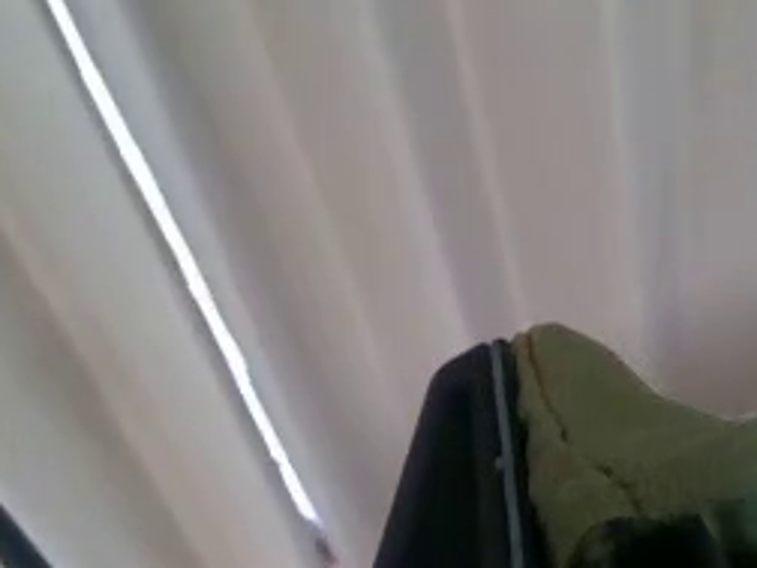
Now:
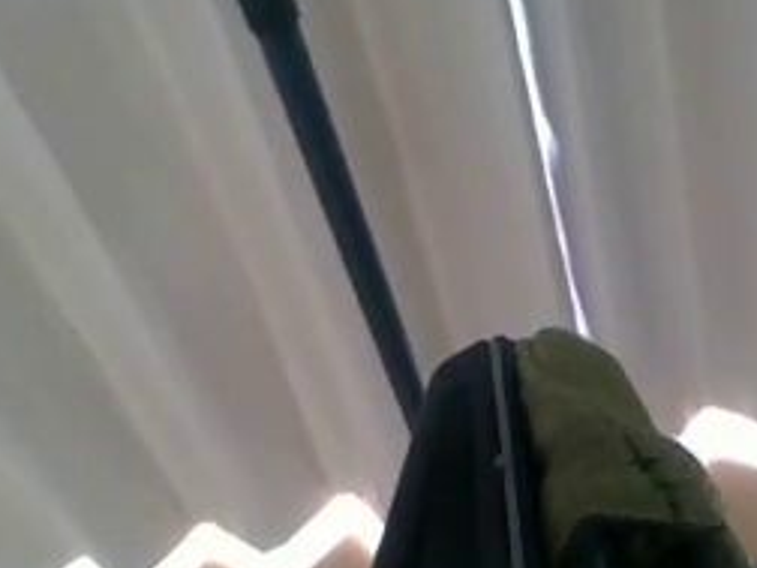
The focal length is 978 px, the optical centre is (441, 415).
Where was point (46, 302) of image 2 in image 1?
out of view
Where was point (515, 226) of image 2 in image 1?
[218, 420]
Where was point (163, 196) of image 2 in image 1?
out of view
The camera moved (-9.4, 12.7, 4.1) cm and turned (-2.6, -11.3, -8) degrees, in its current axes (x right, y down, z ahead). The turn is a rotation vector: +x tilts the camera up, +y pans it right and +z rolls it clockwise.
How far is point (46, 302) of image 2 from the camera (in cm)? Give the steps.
In image 1: out of view, so can't triangulate
Estimated depth ~ 95.9 cm
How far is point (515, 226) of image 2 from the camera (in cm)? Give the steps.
In image 1: (218, 420)
Lens distortion: small
Without the rotation = (218, 420) rotated by (2.6, 11.3, 8) degrees = (418, 359)
Disparity in y = 359 - 226 = 133 px
Pixels from centre = 359 - 415 = -56 px
Depth = (focal length * move down - pixels from centre * move ahead) / disparity = (978 * 12.7 - (-56) * 4.1) / 133 = (12420.6 - (-229.6)) / 133 = 12650.2 / 133 = 95.1 cm
